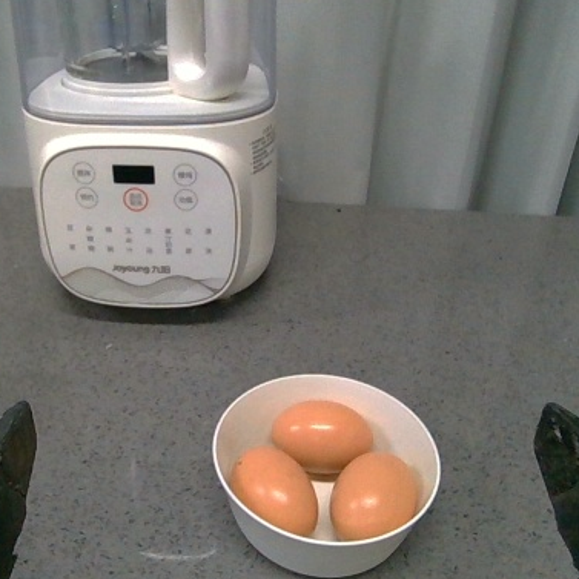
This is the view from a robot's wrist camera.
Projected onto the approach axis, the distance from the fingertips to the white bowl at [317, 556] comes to 0.11m.
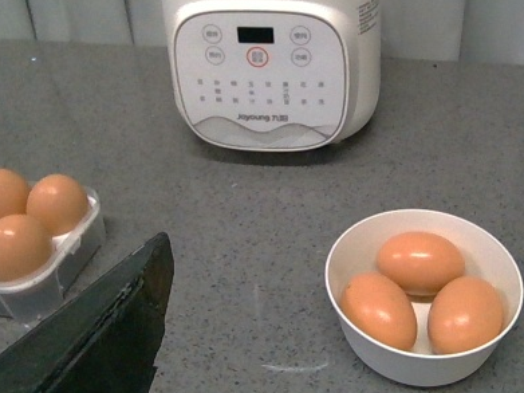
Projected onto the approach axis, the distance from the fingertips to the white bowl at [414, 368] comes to 0.11m.
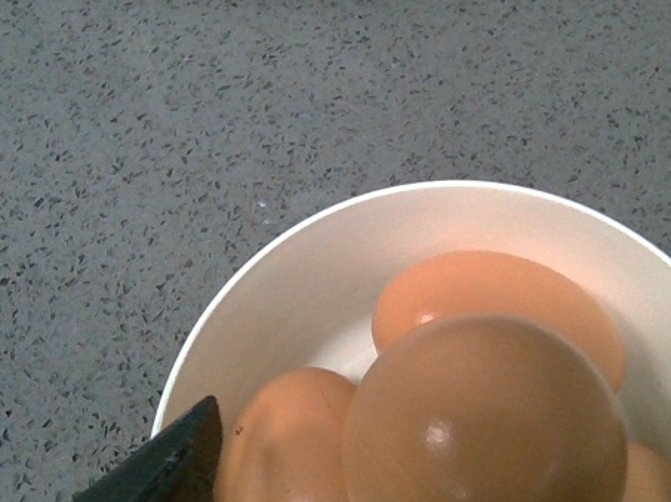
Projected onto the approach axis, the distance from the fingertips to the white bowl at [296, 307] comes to 0.04m.
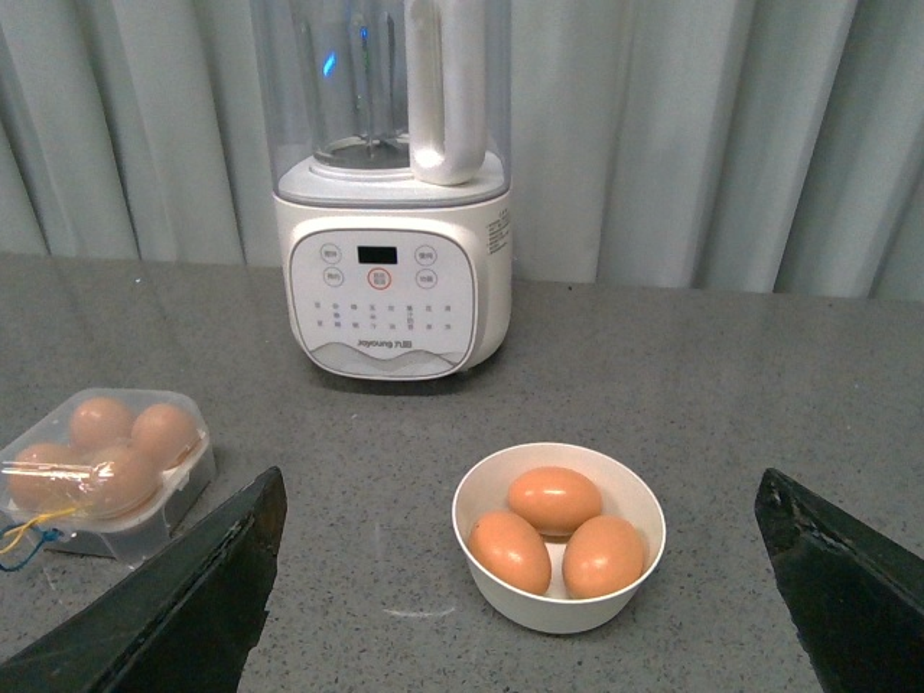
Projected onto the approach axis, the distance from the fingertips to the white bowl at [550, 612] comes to 0.11m.
